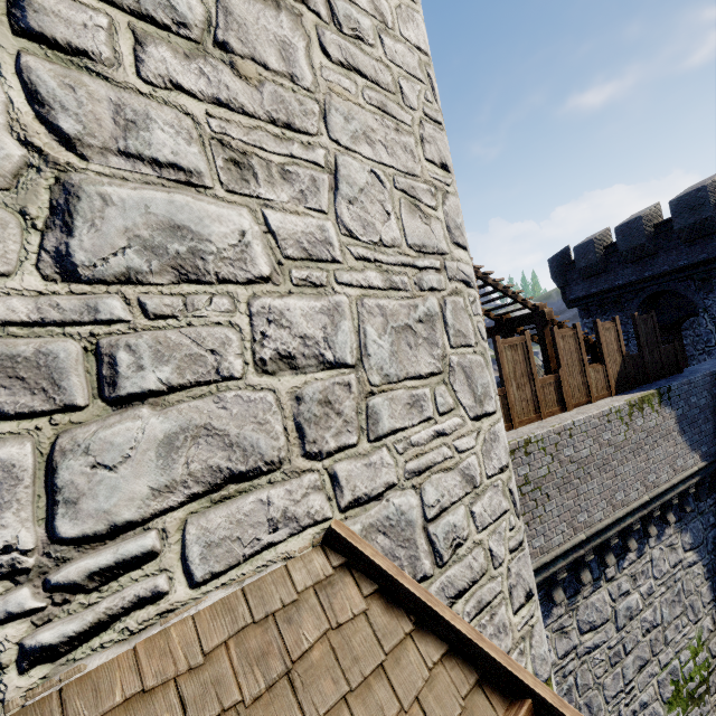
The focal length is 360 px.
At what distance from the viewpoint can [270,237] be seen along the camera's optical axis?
8.24 ft

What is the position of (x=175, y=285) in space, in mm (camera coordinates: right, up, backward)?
(-1050, 414, -2055)

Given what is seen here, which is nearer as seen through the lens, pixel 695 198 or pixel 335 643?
pixel 335 643

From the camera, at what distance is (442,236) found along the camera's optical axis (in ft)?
12.9

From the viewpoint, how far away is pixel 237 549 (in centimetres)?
206

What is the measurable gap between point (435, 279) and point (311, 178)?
5.23 ft

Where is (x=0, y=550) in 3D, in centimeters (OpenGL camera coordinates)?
(-146, -79, -147)

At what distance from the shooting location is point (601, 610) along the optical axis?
8.73 metres

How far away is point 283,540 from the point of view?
2.25 metres

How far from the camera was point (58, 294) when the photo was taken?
1.71 m

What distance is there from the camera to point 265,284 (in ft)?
7.98

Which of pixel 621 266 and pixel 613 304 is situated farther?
pixel 613 304

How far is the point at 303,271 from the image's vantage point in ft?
8.71

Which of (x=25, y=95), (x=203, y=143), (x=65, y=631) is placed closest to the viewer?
(x=65, y=631)

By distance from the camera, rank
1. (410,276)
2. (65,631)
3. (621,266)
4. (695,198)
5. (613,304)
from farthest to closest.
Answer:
(613,304)
(621,266)
(695,198)
(410,276)
(65,631)

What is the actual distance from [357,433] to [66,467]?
5.71ft

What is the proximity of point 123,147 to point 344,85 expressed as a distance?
7.08 feet

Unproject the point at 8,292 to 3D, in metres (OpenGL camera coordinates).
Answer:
(-1.56, 0.29, -1.60)

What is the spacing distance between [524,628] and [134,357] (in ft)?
15.0

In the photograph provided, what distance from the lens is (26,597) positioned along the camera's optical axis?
1.49 meters

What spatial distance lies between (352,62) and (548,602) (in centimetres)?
1042

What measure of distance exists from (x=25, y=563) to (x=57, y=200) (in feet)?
5.44
